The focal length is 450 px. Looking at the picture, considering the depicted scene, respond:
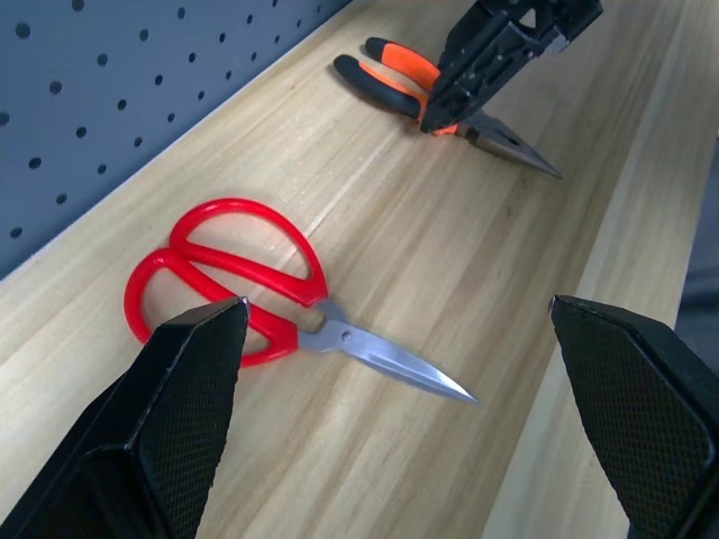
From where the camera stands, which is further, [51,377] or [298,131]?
[298,131]

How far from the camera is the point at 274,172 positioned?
0.245 metres

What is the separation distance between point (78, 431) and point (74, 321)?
15.5 centimetres

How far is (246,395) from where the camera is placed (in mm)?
186

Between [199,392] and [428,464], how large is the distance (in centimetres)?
13.4

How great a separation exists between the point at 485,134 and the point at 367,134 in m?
0.072

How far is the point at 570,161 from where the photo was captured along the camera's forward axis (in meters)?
0.281

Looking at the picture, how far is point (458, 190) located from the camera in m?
0.257

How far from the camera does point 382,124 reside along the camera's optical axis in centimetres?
27.5

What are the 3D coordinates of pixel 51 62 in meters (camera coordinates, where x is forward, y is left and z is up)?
(0.174, 0.122, 0.084)

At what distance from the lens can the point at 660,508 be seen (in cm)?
6.6

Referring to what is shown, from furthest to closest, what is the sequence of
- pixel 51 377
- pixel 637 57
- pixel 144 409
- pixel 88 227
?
pixel 637 57
pixel 88 227
pixel 51 377
pixel 144 409

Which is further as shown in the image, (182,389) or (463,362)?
(463,362)

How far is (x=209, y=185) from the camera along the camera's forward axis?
0.235 metres

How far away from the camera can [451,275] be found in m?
0.228

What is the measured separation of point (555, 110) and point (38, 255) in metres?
0.321

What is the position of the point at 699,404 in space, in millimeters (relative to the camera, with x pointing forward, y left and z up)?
(60, -47, -18)

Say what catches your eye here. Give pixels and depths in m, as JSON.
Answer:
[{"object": "scissors", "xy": [253, 270], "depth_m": 0.209}]
